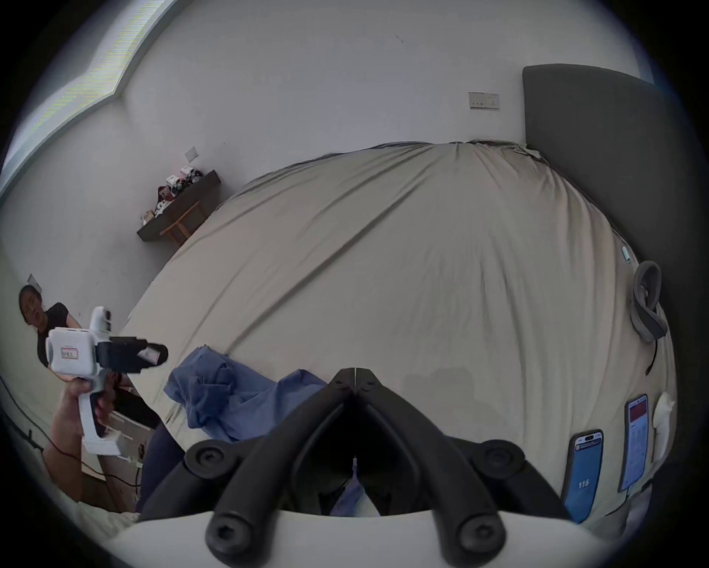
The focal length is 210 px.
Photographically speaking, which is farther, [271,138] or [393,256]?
[271,138]

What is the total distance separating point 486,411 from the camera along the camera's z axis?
0.20 meters

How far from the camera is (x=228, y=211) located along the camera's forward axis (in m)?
1.01

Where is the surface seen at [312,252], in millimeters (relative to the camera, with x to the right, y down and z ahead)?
(-104, -81, 508)

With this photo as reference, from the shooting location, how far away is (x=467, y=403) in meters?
0.21

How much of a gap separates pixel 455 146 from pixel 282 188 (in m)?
0.93

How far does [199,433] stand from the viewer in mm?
257

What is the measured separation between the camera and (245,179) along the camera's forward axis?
1.42 metres

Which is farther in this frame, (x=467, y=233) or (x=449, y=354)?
(x=467, y=233)

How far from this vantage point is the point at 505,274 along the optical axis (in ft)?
1.05

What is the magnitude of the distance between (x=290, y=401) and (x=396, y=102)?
133.9 centimetres

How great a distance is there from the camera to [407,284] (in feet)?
1.21

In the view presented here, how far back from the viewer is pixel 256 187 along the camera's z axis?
45.83 inches

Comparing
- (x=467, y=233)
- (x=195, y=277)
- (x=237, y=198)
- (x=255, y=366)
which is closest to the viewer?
(x=255, y=366)

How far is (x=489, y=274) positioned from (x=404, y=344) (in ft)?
0.67

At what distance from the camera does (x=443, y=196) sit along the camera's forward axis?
1.754ft

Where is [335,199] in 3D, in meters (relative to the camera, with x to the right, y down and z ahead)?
(-0.063, -0.291, 0.680)

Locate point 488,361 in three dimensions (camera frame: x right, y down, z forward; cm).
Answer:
(18.5, 10.5, 24.0)

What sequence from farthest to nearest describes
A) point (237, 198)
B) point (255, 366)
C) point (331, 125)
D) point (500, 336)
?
point (237, 198) > point (331, 125) > point (255, 366) > point (500, 336)

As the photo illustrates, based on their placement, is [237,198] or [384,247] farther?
[237,198]

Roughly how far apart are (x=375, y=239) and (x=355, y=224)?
99mm

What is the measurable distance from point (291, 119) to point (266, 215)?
0.80 metres

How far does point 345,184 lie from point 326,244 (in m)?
0.38
